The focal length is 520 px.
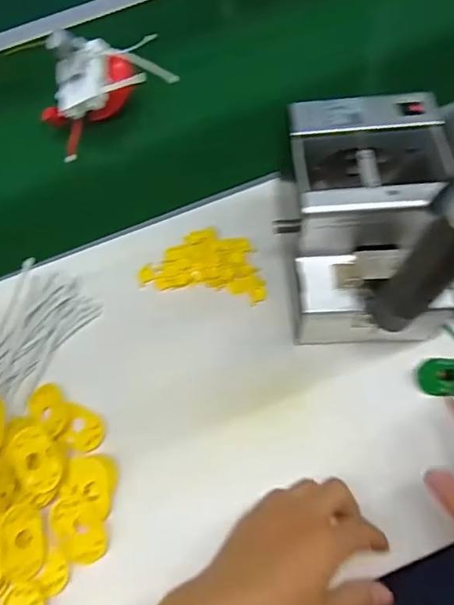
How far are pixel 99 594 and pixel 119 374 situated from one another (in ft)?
0.577

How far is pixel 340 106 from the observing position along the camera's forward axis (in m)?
0.457

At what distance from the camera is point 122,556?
1.477 feet

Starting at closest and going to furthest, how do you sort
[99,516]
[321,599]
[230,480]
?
[321,599] < [99,516] < [230,480]

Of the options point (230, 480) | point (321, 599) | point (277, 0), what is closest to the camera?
point (321, 599)

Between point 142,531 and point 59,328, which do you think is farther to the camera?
point 59,328

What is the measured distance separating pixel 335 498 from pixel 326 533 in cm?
3.6

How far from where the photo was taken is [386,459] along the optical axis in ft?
1.581

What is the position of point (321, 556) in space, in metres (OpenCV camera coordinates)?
(0.061, 0.171, 0.389)

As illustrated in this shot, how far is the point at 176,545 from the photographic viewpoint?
473mm

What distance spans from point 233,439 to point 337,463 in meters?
0.093

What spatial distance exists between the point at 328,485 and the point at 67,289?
30.4cm

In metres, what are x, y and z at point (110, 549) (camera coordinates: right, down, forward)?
(-0.100, 0.203, 0.447)

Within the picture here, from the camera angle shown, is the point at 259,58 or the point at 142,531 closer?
the point at 142,531

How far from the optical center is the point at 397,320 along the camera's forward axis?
0.423 meters

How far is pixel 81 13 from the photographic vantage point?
0.821m

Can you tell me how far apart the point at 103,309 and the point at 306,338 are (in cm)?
20.0

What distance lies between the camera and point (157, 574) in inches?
18.10

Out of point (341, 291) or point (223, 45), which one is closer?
point (341, 291)

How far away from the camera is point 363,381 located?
500 mm

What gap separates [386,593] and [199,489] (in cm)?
16.3

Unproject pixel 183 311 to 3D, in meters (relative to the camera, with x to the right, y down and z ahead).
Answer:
(-0.046, 0.007, 0.530)

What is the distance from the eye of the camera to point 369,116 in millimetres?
452
